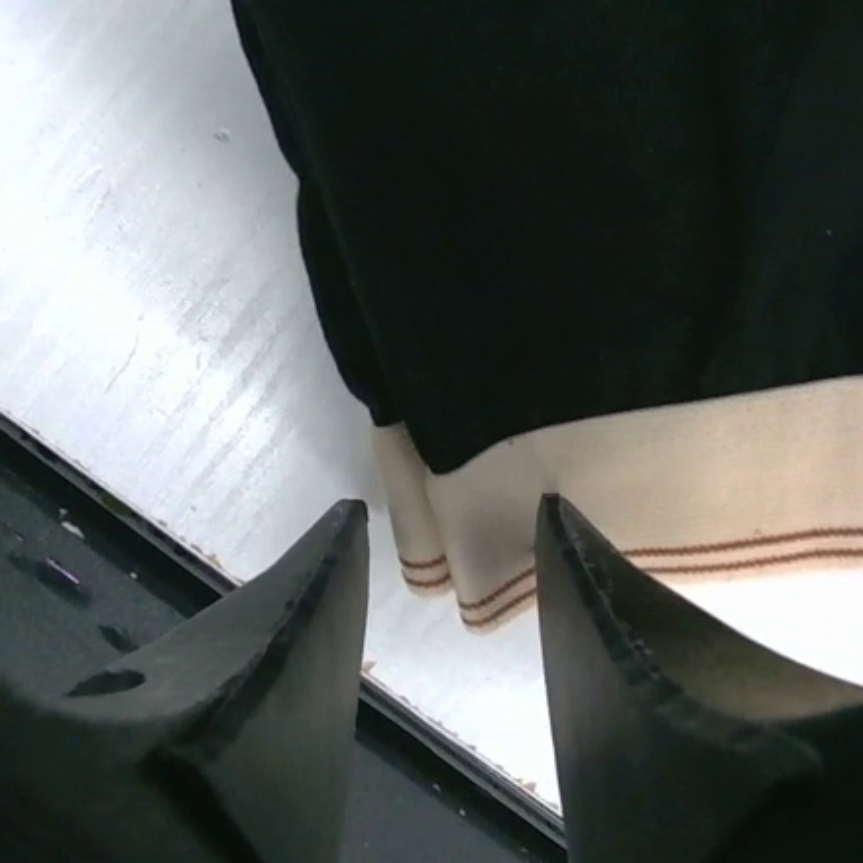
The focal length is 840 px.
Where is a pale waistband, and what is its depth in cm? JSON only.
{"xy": [844, 455], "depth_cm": 14.6}
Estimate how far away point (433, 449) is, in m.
0.145
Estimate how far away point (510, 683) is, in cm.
17.0
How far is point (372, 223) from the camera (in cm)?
13.5
